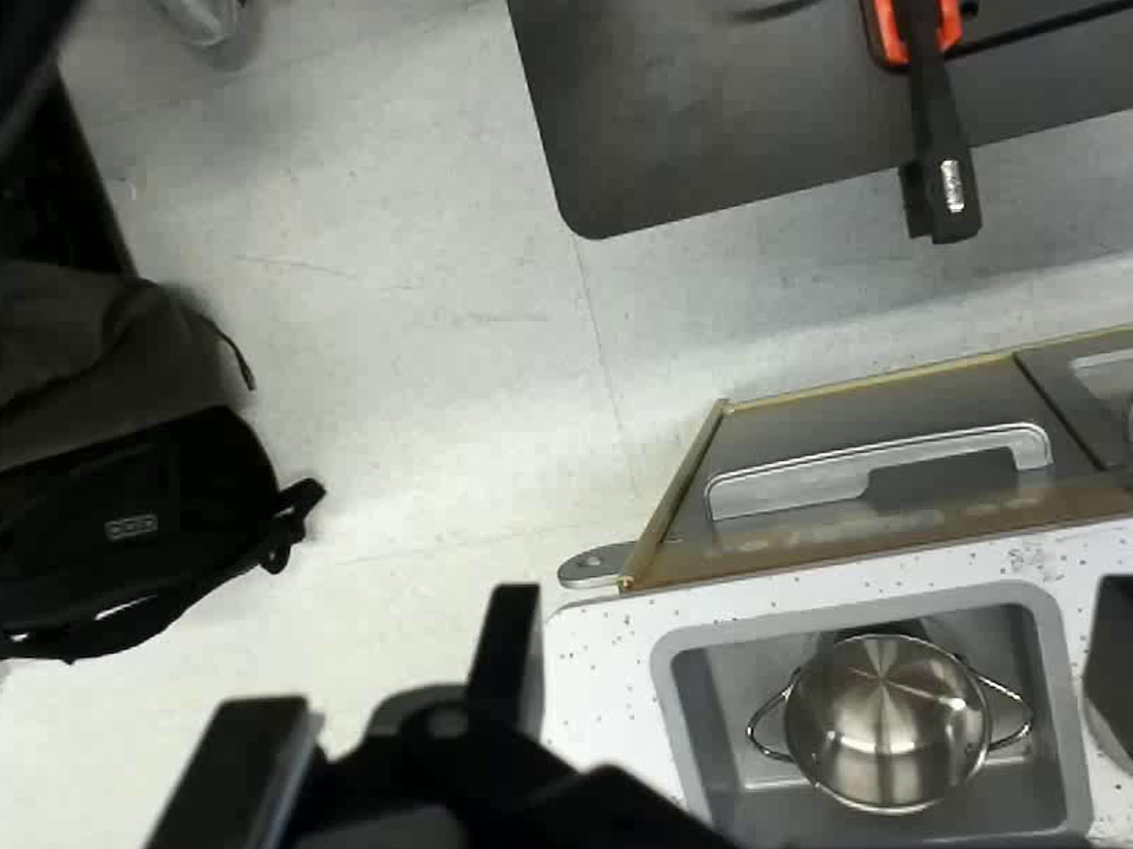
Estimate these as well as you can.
| true width of the pot | 132 mm |
| camera range to the pot | 713 mm |
